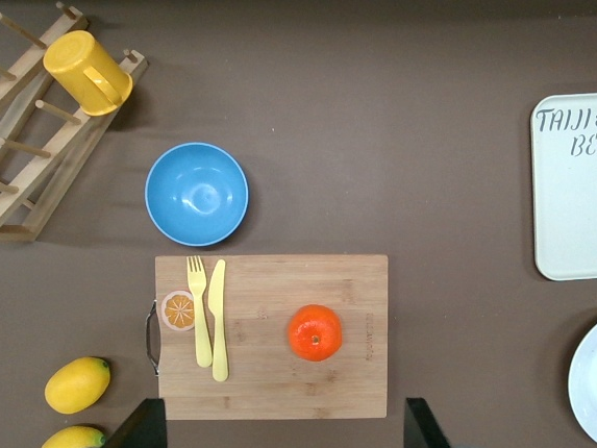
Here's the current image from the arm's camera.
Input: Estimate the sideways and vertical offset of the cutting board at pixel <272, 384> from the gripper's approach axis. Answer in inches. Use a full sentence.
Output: The in-plane displacement from the gripper axis to the cutting board at pixel <272, 384> amounts to 1.8 inches left and 6.3 inches down.
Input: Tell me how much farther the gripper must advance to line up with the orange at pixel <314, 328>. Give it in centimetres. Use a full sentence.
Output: Along where the gripper points, the separation between its tips and the orange at pixel <314, 328> is 35.1 centimetres.
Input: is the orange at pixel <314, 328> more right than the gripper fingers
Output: yes
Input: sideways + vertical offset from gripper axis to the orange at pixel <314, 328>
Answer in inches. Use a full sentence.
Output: The sideways and vertical offset from the gripper's axis to the orange at pixel <314, 328> is 0.5 inches right and 2.5 inches down.
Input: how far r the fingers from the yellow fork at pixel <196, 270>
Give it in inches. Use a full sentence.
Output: Distance from the claw tips to the yellow fork at pixel <196, 270> is estimated at 17.0 inches.
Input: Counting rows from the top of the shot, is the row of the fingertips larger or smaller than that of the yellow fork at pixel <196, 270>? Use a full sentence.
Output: The row number is larger for the fingertips.
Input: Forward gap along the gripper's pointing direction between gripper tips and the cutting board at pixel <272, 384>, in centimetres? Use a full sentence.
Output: The axial distance from the jaws to the cutting board at pixel <272, 384> is 40.2 centimetres.
